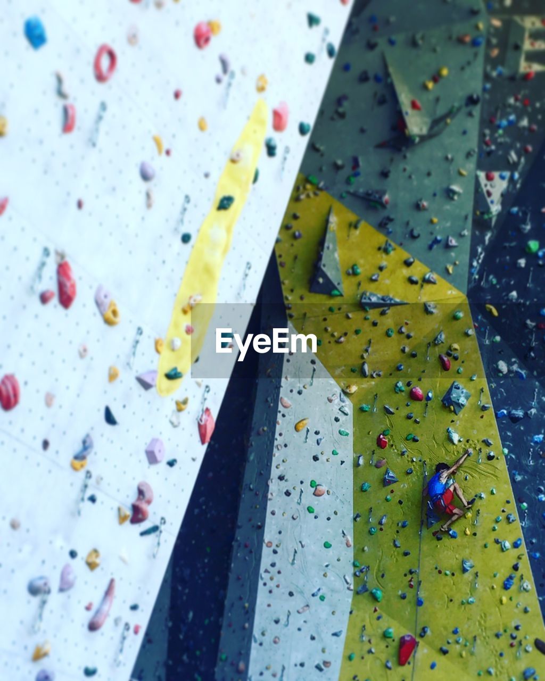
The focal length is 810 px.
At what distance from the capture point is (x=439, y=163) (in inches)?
232

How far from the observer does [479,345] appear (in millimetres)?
5629

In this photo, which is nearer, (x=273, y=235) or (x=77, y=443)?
(x=77, y=443)

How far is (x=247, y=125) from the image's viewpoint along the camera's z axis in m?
4.20

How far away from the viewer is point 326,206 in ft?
19.7

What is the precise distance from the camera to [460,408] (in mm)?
5535

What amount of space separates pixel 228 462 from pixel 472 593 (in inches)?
71.9

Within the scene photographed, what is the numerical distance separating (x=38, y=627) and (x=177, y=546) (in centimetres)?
203

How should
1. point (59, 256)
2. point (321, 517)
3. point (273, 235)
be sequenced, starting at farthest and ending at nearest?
point (321, 517)
point (273, 235)
point (59, 256)

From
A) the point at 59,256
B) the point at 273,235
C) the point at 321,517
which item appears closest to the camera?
the point at 59,256

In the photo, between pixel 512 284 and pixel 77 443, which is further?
pixel 512 284

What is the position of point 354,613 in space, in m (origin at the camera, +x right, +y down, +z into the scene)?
(0.54, 1.79, 5.35)

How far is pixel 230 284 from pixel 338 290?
5.39ft

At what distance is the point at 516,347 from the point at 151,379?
2.78 m

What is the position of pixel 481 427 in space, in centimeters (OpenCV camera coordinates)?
(141, 59, 551)

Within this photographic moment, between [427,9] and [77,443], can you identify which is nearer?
[77,443]

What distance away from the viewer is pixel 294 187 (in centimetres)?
611

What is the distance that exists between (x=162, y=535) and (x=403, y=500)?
6.16 feet

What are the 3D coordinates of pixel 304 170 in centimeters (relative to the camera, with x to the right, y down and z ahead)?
(24, -127, 609)

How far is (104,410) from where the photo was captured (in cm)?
377

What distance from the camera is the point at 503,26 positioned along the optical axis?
19.4ft

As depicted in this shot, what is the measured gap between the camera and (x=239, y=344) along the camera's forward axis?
4609 mm

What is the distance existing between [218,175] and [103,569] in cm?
202
